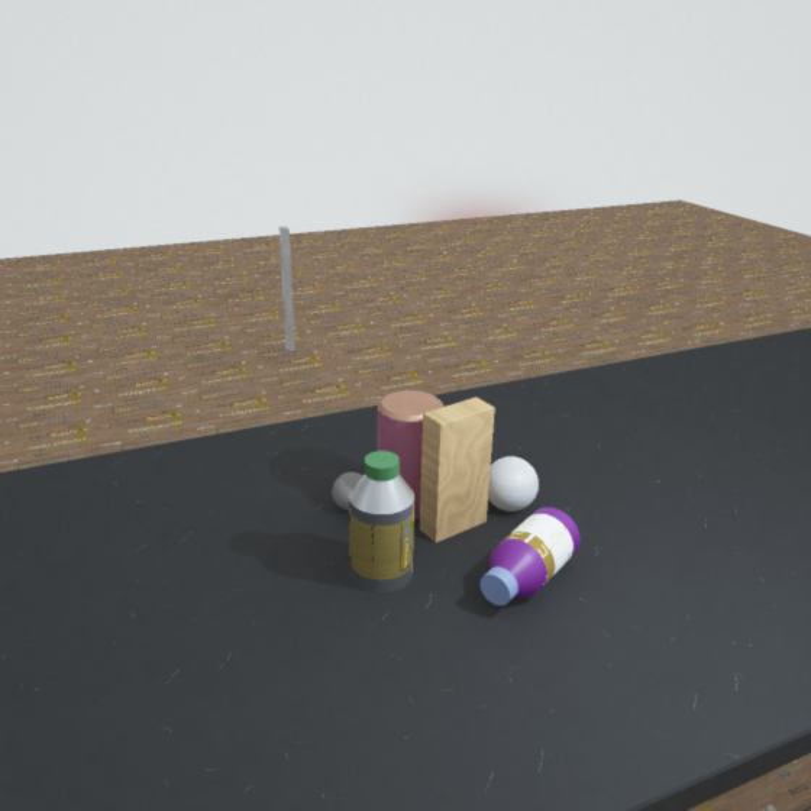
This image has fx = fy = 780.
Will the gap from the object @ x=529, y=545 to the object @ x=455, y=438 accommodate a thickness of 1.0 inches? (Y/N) Y
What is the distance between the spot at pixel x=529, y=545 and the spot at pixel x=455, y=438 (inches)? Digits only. 4.7
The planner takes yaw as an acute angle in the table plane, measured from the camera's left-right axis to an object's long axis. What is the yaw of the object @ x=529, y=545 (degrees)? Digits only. 53
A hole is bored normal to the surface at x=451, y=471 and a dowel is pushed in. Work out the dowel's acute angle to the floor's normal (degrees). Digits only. 90
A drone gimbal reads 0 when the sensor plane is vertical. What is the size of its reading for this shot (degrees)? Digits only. 26
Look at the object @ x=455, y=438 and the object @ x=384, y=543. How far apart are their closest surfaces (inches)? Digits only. 1.6
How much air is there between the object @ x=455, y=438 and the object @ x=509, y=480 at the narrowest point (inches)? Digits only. 0.4
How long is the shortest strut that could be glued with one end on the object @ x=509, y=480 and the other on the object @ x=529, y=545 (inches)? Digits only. 1.6
